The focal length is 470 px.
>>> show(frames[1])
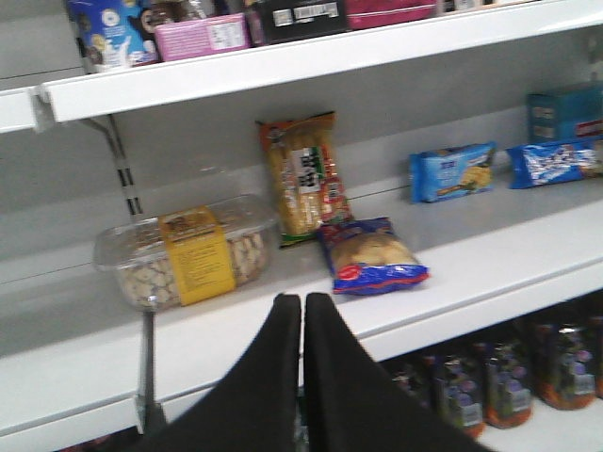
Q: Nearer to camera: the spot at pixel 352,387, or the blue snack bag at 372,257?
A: The spot at pixel 352,387
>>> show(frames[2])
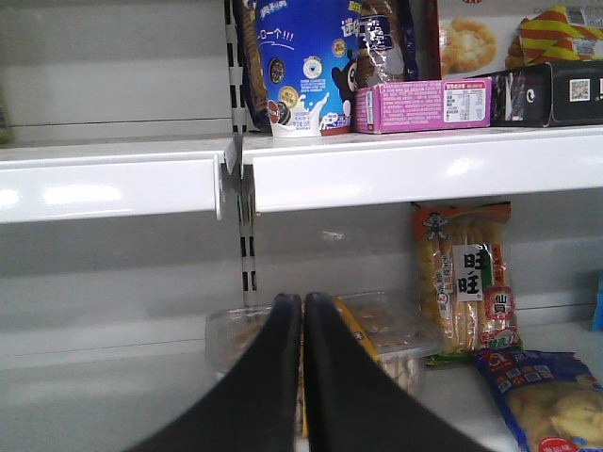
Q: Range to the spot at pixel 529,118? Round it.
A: 12 in
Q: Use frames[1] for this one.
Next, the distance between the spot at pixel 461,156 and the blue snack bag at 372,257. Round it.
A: 12 in
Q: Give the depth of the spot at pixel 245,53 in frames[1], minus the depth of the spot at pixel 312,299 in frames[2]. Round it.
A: 11 in
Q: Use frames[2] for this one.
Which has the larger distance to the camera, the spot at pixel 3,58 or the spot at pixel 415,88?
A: The spot at pixel 3,58
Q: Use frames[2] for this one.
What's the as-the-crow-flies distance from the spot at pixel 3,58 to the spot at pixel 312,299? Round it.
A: 23 in
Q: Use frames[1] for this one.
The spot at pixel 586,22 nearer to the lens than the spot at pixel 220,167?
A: Yes
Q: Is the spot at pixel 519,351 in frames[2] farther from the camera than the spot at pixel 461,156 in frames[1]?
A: No
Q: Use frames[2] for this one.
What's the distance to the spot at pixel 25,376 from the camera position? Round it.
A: 24 in
